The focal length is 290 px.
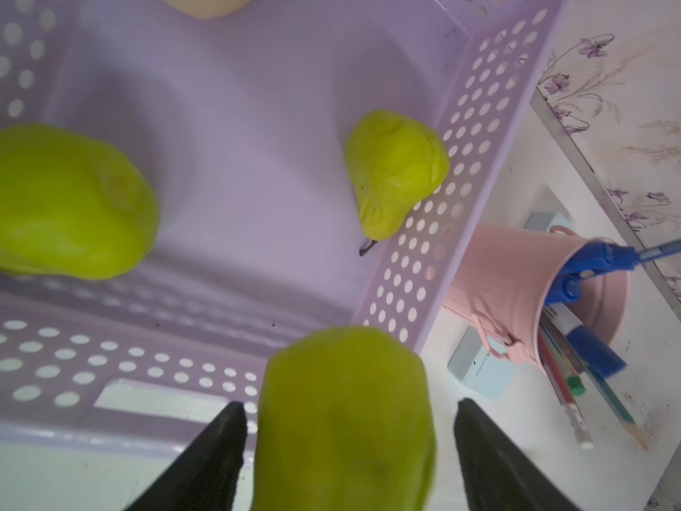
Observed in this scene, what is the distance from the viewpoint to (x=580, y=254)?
0.565ft

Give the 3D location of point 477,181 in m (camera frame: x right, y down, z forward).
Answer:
(0.091, -0.046, 0.186)

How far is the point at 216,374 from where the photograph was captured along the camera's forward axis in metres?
0.203

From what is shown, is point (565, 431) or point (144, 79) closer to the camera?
point (144, 79)

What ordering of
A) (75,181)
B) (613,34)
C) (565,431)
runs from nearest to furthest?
1. (75,181)
2. (613,34)
3. (565,431)

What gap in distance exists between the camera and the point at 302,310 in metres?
0.243

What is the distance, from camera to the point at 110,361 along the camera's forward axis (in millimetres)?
175

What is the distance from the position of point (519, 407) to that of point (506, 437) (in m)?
0.373

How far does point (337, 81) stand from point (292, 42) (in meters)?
0.039

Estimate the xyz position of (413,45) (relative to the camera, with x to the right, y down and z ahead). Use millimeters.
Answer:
(59, -159, 228)

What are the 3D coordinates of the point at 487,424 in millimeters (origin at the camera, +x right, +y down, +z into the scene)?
(41, 44, 78)

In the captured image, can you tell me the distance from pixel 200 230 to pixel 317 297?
0.331 ft

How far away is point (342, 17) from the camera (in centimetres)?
20.8

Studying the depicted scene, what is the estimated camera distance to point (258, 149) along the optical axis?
208 mm

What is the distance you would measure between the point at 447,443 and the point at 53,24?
1.490 ft

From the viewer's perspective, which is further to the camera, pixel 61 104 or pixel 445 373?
pixel 445 373

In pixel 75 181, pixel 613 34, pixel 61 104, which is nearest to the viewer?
pixel 75 181

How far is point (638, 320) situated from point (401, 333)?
0.473 meters

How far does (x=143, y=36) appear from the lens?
17.6 cm

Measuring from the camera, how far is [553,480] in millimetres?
423

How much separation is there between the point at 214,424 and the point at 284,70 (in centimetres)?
20.6

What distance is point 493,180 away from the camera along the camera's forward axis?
0.591 ft
